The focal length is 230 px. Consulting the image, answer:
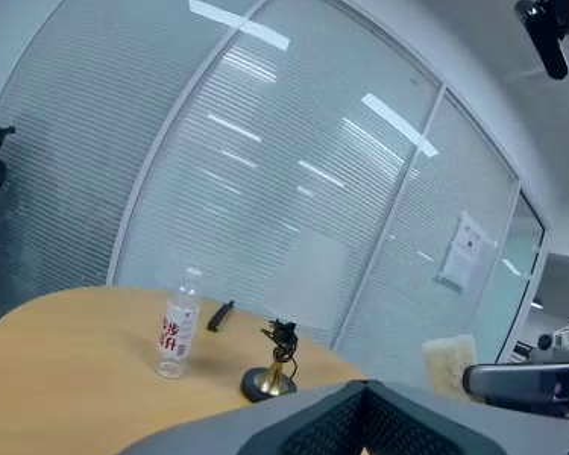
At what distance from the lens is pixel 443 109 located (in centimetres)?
116.3

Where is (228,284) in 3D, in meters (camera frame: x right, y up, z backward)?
(-0.250, -0.240, -1.009)

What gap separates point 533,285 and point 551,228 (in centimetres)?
69.2

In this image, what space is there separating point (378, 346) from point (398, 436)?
131.6 centimetres

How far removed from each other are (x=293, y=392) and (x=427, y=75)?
172.0 centimetres

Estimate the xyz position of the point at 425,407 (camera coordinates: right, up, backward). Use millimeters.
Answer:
(50, -69, -59)

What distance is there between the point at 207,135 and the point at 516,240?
241.5 centimetres

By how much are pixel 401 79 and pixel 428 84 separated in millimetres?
216

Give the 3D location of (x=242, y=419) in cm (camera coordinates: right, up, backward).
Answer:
(-2.0, -6.6, -6.7)

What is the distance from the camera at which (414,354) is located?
45.71 inches

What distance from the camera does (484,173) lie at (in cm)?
122.0

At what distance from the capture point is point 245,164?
3.368 ft

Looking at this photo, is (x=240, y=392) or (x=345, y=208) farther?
(x=345, y=208)

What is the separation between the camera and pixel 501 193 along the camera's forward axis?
1.253m

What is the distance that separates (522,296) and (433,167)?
1.757 metres

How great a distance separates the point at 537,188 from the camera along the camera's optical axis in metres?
1.300

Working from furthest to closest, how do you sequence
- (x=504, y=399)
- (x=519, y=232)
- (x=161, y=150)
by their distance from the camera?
(x=519, y=232) → (x=161, y=150) → (x=504, y=399)

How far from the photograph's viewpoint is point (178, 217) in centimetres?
98.8

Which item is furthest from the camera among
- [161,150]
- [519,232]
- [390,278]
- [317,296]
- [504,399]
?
[519,232]

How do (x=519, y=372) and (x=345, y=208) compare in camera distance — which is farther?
(x=345, y=208)

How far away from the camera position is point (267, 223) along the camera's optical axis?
1040mm

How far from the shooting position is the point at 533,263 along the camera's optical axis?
139.2 centimetres
